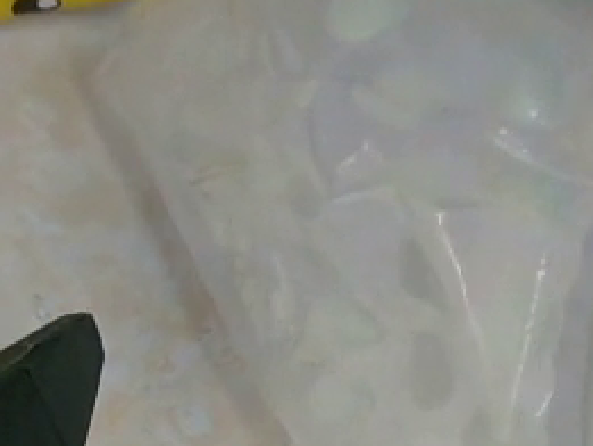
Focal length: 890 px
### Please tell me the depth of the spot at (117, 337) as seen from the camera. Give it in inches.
14.4 inches

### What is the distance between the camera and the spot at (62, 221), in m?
0.369 meters

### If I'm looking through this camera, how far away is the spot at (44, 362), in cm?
12.9 centimeters

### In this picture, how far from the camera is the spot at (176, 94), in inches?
15.6 inches

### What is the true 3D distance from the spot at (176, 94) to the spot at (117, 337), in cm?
10.9 centimeters

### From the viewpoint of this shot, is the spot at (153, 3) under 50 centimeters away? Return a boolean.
true

